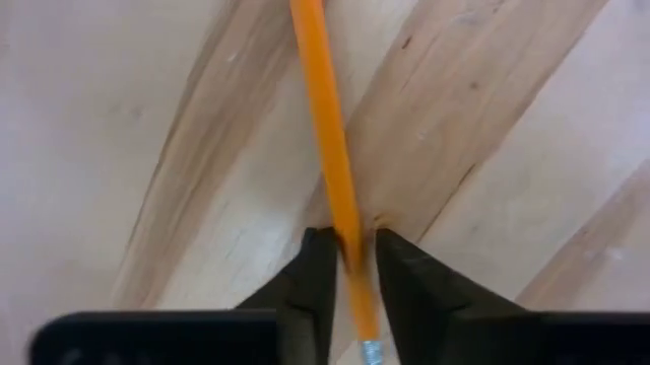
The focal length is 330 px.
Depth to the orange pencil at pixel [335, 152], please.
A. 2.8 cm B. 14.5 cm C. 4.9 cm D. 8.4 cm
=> D.
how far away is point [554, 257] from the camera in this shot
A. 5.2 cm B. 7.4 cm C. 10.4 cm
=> C.
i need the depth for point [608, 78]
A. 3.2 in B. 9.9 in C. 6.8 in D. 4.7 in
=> A.
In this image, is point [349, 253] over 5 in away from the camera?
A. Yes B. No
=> B.
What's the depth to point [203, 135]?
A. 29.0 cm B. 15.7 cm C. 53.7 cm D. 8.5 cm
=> D.
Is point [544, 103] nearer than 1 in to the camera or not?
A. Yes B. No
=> B.
